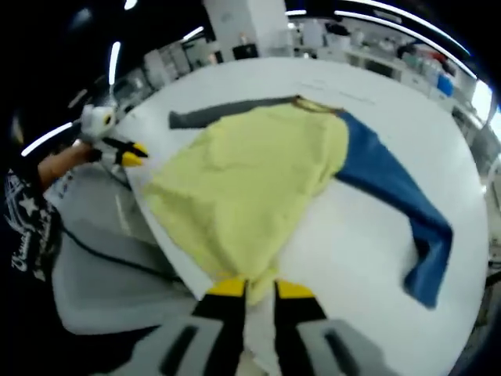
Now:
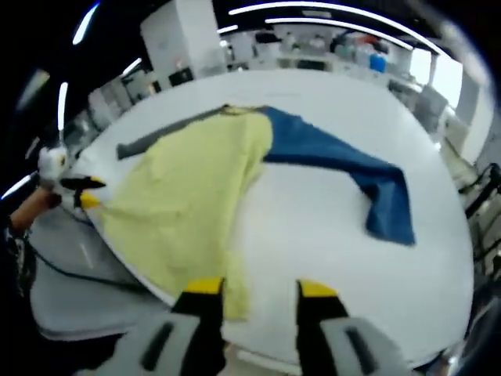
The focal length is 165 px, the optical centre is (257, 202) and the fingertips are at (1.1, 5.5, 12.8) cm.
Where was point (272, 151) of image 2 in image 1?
[344, 168]
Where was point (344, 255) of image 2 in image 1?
[376, 302]
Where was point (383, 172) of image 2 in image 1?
[438, 228]
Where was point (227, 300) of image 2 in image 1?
[255, 308]
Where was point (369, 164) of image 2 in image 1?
[431, 216]
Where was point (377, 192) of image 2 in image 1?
[427, 250]
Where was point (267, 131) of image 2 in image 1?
[343, 142]
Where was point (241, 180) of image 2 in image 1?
[309, 192]
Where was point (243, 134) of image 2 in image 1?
[317, 139]
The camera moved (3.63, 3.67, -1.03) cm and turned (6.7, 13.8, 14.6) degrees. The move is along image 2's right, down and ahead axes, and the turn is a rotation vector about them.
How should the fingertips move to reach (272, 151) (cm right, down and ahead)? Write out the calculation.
Same point in image 1: (344, 168)
Lens distortion: too large to triangulate
Estimated depth ≈ 25.3 cm
Right of the camera ≈ 2.5 cm
Down from the camera ≈ -8.3 cm
From the fingertips = (right, down, depth) - fingertips = (2.5, -8.3, 25.3) - (1.1, 5.5, 12.8) = (1.4, -13.8, 12.5) cm
Between the fingers? no
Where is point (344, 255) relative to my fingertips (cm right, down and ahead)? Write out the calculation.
Same point in image 1: (376, 302)
Lens distortion: too large to triangulate
Estimated depth ≈ 14.8 cm
Right of the camera ≈ 9.0 cm
Down from the camera ≈ 5.5 cm
From the fingertips = (right, down, depth) - fingertips = (9.0, 5.5, 14.8) - (1.1, 5.5, 12.8) = (7.9, 0.0, 2.0) cm
Between the fingers? no
